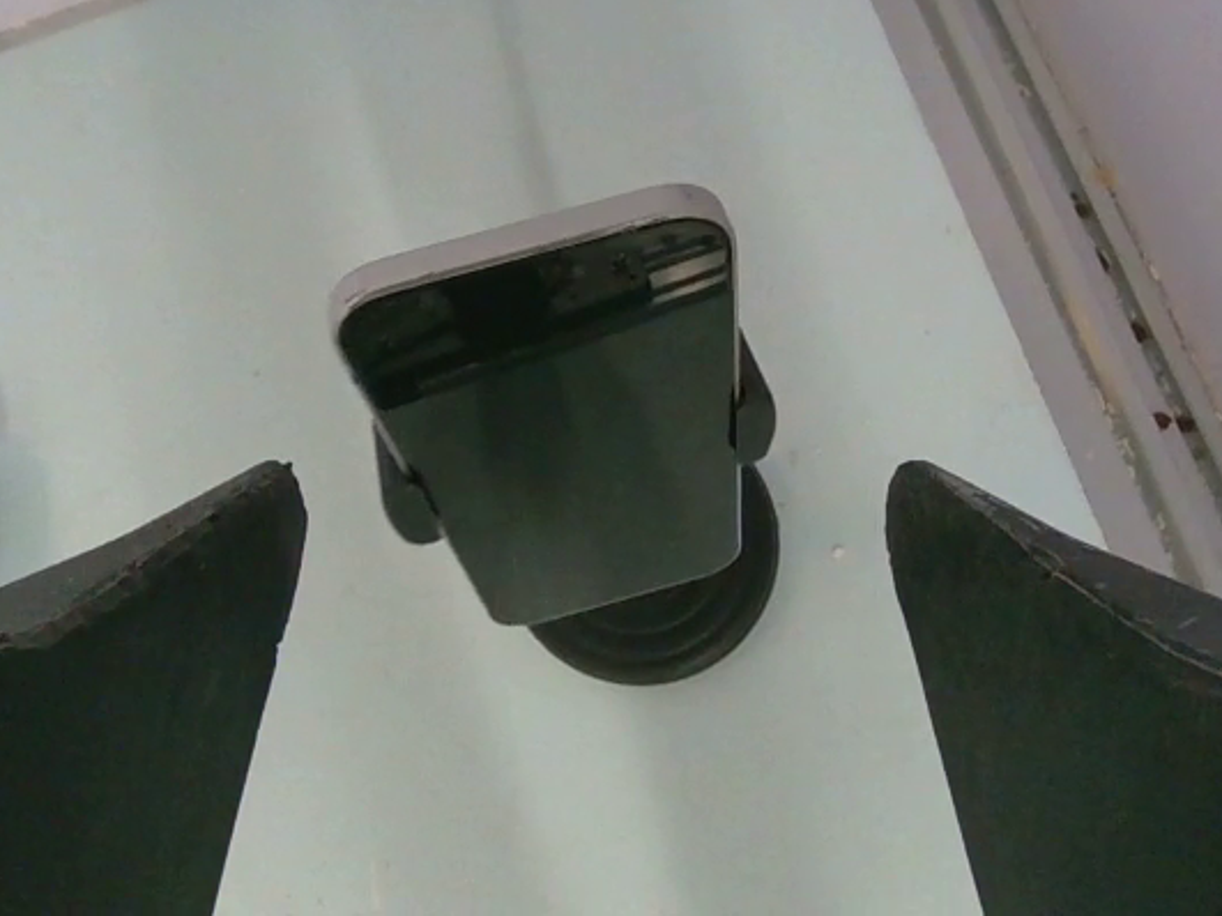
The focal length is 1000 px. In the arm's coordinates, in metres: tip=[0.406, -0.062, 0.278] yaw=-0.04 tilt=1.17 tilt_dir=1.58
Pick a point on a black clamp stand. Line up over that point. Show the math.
Black clamp stand: pixel (654, 638)
Where the gripper would land: (651, 554)
Gap right in the image ≈ -0.012 m
Gap up in the image ≈ -0.019 m
Image right, in the arm's axes = (cos(yaw), sin(yaw)) = (cos(-0.04), sin(-0.04)) = (0.999, -0.040)
Image up, in the arm's axes = (-sin(yaw), cos(yaw)) = (0.040, 0.999)
Move = gap right * image right + gap up * image up = -0.012 * (0.999, -0.040) + (-0.019) * (0.040, 0.999) = (-0.013, -0.019) m
New position = tip + move = (0.406, -0.062) + (-0.013, -0.019) = (0.393, -0.081) m
Distance to move = sqrt((-0.013)^2 + (-0.019)^2) = 0.023 m
Lined up before the move (within 0.02 m)? 0.023 >= 0.02, so no
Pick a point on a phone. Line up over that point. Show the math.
Phone: pixel (539, 334)
Where the gripper would land: (651, 554)
Gap right in the image ≈ -0.011 m
Gap up in the image ≈ 0.031 m
Image right, in the arm's axes = (cos(yaw), sin(yaw)) = (cos(-0.04), sin(-0.04)) = (0.999, -0.040)
Image up, in the arm's axes = (-sin(yaw), cos(yaw)) = (0.040, 0.999)
Move = gap right * image right + gap up * image up = -0.011 * (0.999, -0.040) + 0.031 * (0.040, 0.999) = (-0.010, 0.031) m
New position = tip + move = (0.406, -0.062) + (-0.010, 0.031) = (0.396, -0.031) m
Distance to move = sqrt((-0.010)^2 + 0.031^2) = 0.033 m
Lined up before the move (within 0.02 m)? 0.033 >= 0.02, so no
